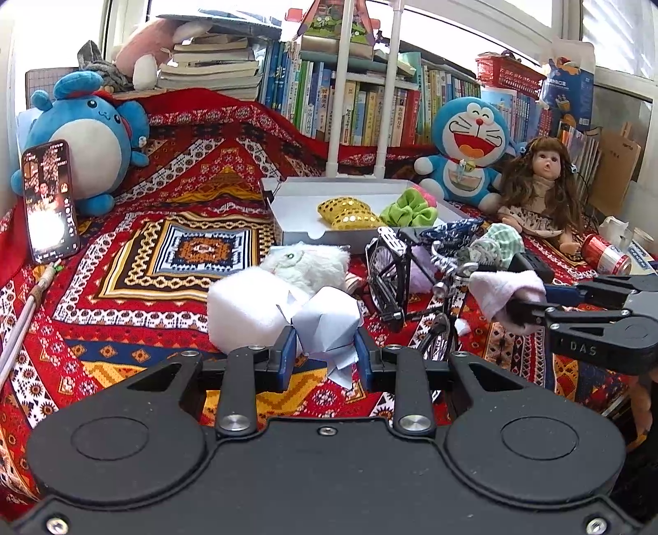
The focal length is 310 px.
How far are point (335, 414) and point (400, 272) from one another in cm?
12.2

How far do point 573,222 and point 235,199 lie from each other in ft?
2.073

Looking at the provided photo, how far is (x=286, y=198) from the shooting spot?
0.520 metres

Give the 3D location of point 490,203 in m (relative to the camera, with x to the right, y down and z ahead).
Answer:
(0.349, -0.120, 0.583)

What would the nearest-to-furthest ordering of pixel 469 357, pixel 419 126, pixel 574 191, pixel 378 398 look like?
pixel 469 357 → pixel 378 398 → pixel 574 191 → pixel 419 126

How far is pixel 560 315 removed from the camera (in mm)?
175

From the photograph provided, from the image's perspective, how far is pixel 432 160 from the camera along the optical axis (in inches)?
23.81

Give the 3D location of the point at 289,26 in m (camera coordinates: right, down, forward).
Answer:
(-0.088, -0.552, 0.569)

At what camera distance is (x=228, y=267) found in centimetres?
32.2

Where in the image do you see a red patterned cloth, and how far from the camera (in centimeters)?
[144, 255], 31.8 centimeters

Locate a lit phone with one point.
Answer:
(52, 202)

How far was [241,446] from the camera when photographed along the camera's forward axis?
52 millimetres

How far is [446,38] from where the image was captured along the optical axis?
2.269 feet

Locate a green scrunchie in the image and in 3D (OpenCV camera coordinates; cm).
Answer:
(409, 212), at (11.1, -6.3, 39.6)

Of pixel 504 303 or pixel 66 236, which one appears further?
pixel 66 236

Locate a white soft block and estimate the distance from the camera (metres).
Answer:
(243, 313), 0.187 metres

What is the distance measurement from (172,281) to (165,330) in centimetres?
7.3

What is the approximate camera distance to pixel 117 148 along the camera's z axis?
38.6 cm

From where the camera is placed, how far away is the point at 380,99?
2.005ft

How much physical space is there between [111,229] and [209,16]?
1.283 feet

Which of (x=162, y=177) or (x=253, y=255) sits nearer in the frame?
(x=253, y=255)
